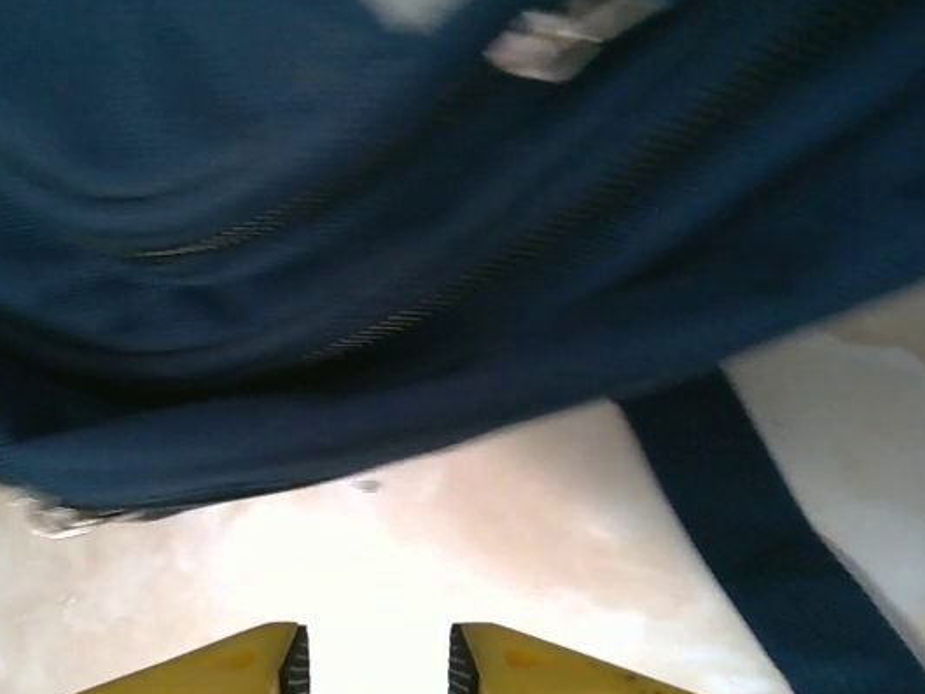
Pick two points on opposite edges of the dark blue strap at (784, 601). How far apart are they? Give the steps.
True span ≈ 2.3 cm
Edge pixels: (749, 625), (839, 565)
Span in the image = √((839 - 749)² + (625 - 565)²) = 108 px
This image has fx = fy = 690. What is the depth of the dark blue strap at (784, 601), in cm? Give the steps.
Distance = focal length · true span / span in the image = 690 · 2.3 / 108 = 14.7 cm
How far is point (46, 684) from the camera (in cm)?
21.5
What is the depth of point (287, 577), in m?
0.188
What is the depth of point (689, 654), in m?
0.156
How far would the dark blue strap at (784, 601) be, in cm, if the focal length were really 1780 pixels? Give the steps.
Distance = focal length · true span / span in the image = 1780 · 2.3 / 108 = 37.9 cm
